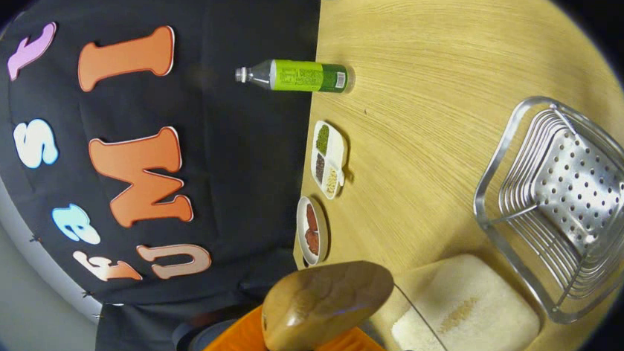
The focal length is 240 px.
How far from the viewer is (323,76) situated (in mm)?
398

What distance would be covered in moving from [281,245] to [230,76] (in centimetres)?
84.3

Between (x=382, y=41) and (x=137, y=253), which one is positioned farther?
(x=137, y=253)

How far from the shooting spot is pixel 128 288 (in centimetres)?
87.6

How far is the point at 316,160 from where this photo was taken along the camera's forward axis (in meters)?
0.625

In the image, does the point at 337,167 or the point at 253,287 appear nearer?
the point at 337,167

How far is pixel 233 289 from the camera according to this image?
45.17 inches

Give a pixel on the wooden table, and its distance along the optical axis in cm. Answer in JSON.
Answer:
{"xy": [434, 69], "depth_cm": 23.8}

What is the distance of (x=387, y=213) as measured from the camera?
0.379 meters

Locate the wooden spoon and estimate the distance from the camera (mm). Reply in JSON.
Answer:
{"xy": [323, 303], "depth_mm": 75}

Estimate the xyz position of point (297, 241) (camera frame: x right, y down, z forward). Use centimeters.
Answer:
(-6.1, 32.4, 99.8)

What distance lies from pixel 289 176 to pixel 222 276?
713 millimetres

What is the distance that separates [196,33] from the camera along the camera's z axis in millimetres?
485

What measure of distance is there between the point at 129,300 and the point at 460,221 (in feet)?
5.319

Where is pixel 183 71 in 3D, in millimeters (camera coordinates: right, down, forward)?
(-345, -341, 534)

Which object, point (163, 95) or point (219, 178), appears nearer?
point (163, 95)

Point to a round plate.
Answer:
(312, 230)

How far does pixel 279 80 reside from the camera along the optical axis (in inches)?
15.36

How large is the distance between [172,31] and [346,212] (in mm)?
716

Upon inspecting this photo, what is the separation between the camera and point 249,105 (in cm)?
66.6

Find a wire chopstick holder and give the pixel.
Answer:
(561, 207)

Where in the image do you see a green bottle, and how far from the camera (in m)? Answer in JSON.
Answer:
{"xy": [297, 76], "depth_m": 0.388}
